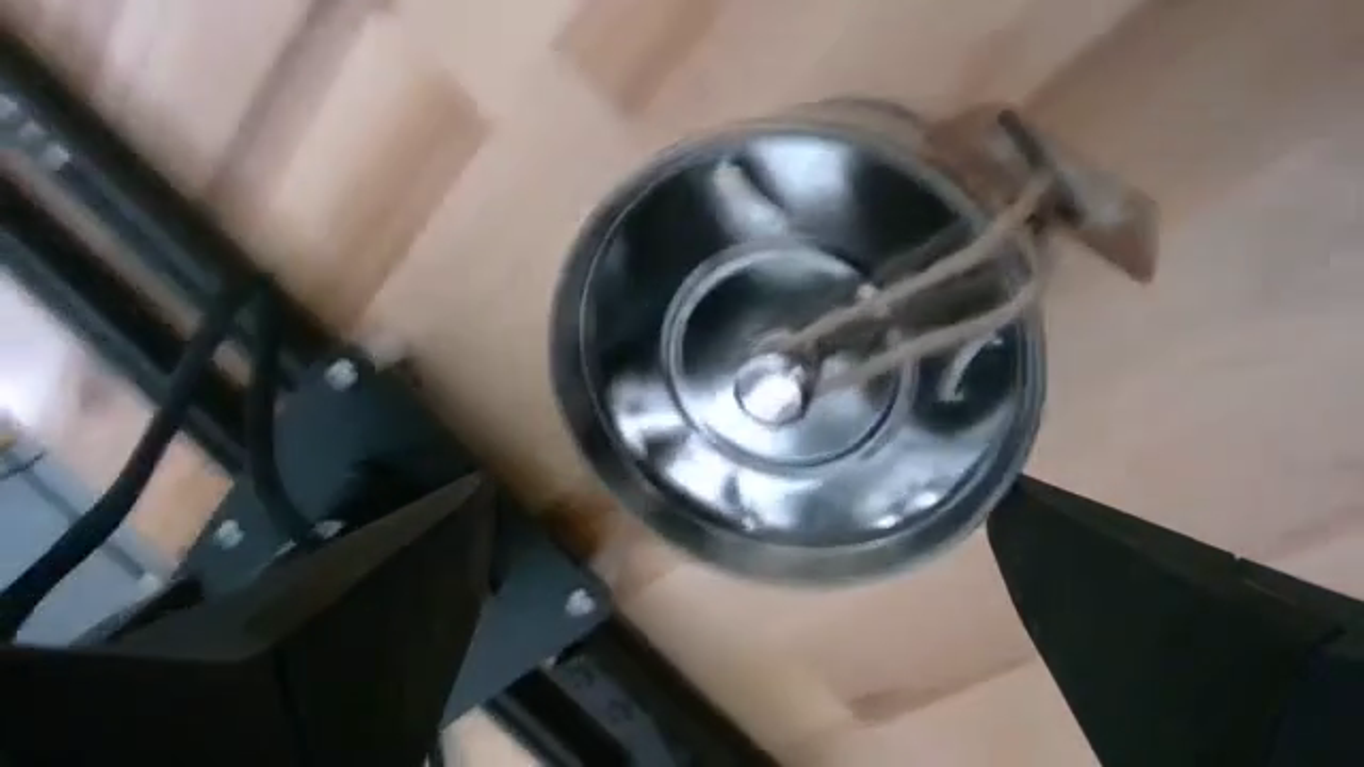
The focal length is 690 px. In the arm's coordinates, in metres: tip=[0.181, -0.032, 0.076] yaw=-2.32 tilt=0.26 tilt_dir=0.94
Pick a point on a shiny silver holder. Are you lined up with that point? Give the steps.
Shiny silver holder: at (800, 341)
Going straight down, the gripper lands at: (759, 487)
Offset right in the image ≈ 0.005 m
Offset up in the image ≈ 0.027 m
Image right, in the arm's axes = (cos(yaw), sin(yaw)) = (cos(-2.32), sin(-2.32)) = (-0.681, -0.732)
Image up, in the arm's axes = (-sin(yaw), cos(yaw)) = (0.732, -0.681)
Move = offset right × image right + offset up × image up = 0.005 × (-0.681, -0.732) + 0.027 × (0.732, -0.681) = (0.016, -0.022) m
Goal = tip + move = (0.181, -0.032) + (0.016, -0.022) = (0.197, -0.054) m
Distance to move = √(0.016² + (-0.022)²) = 0.027 m
Lined up (within 0.02 m)? 0.027 ≥ 0.02, so no
